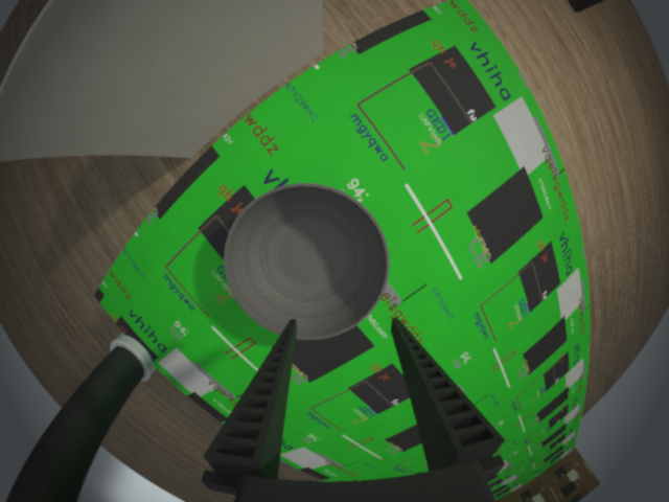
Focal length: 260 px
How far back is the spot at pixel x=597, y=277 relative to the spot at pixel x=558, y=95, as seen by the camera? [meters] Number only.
0.359
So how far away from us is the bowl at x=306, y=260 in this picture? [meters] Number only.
0.291
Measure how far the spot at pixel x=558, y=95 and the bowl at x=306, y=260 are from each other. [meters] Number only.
1.738
